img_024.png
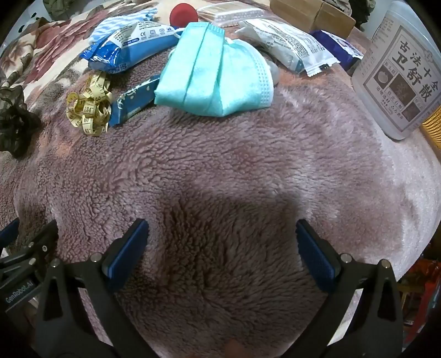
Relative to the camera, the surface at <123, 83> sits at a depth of 12.1 cm.
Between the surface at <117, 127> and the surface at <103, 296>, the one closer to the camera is the surface at <103, 296>.
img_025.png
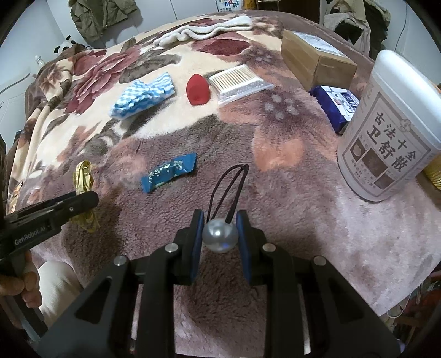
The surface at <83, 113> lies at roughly 41.4 cm from the camera.
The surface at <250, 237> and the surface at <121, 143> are 25.3 cm apart.
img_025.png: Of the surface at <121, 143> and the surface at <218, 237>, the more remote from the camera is the surface at <121, 143>.
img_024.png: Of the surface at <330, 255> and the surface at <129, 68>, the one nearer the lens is the surface at <330, 255>.
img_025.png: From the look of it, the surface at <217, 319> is 11.0 cm from the camera.
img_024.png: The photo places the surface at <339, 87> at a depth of 10.1 cm.
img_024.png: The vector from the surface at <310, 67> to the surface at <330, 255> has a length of 14.1 cm.
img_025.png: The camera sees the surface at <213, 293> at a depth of 12.3 cm.
